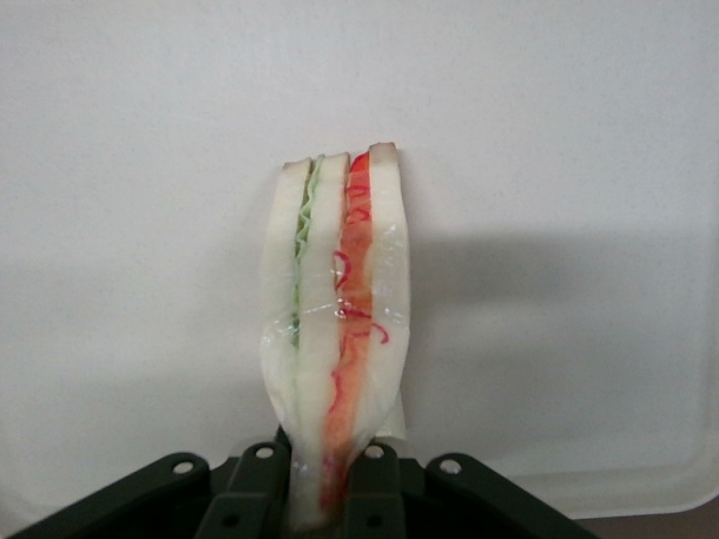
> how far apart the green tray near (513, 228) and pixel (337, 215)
I can't tell, because I don't see any green tray.
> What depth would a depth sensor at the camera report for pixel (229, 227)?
20.4 cm
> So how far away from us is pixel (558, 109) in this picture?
18.9 cm
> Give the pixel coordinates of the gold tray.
I don't see the gold tray anywhere in the frame.
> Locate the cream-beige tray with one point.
(553, 158)
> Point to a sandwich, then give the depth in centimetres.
(336, 323), 13.1 cm
